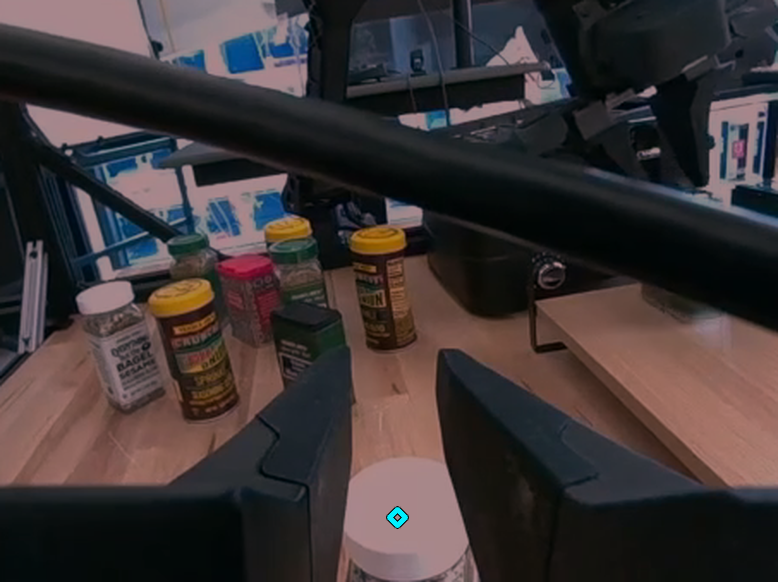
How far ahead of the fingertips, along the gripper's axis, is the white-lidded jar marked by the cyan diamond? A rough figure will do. 4 centimetres
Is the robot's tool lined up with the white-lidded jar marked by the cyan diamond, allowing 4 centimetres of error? no
